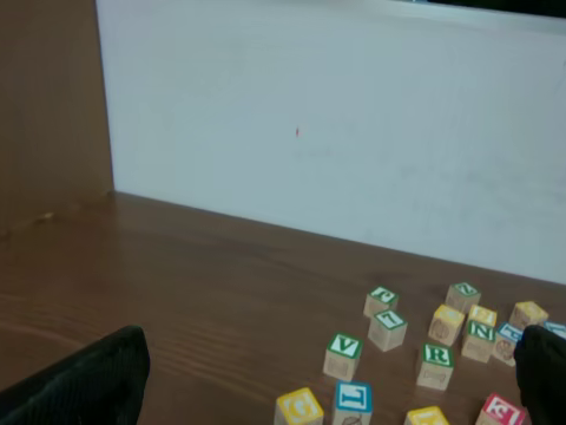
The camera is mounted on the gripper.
Operator: How far is the animal-picture cube at <388, 326> beyond where the jaws currently end, along the gripper axis? Roughly is fine.
Robot: 250 mm.
Operator: To get my fingers lined up with the animal-picture cube at <388, 326>, which way and how far do I move sideways? Roughly is fine.
Robot: Right: 64 mm.
